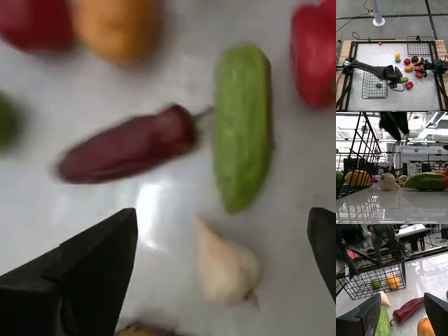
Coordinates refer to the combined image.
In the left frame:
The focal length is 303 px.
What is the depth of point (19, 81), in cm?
26.9
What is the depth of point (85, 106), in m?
0.262
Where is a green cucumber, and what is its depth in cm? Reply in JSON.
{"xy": [242, 126], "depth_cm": 20.7}
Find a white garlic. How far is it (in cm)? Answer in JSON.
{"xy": [226, 266], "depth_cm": 20.8}
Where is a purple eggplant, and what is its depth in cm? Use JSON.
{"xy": [127, 144], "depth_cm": 22.3}
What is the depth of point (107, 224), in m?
0.089
